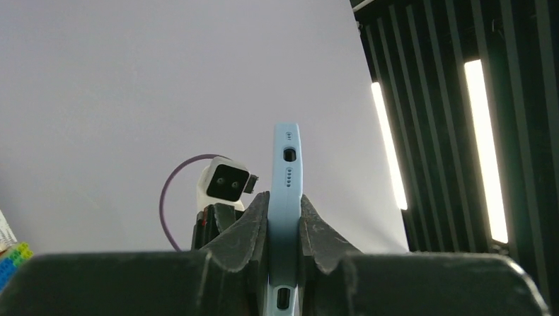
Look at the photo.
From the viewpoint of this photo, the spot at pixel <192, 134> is 75.4 cm away.
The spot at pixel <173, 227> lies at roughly 75.9 cm from the camera.
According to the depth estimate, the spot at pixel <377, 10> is 226.4 cm from the camera.
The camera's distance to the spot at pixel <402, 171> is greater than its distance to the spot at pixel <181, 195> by 197.1 cm.
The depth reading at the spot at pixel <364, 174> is 92.0 cm.
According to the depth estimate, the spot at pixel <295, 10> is 81.1 cm from the camera.
